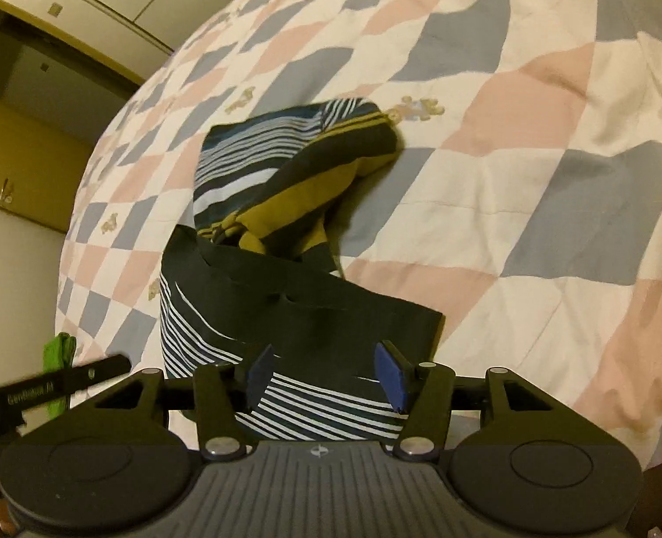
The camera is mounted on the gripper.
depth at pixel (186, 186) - 54 centimetres.
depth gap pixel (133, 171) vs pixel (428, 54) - 38 centimetres.
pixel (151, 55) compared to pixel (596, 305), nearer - Pixel (596, 305).
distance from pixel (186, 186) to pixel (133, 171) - 32 centimetres.
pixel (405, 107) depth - 33 centimetres.
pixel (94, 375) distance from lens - 16 centimetres.
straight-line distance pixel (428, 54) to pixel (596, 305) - 34 centimetres.
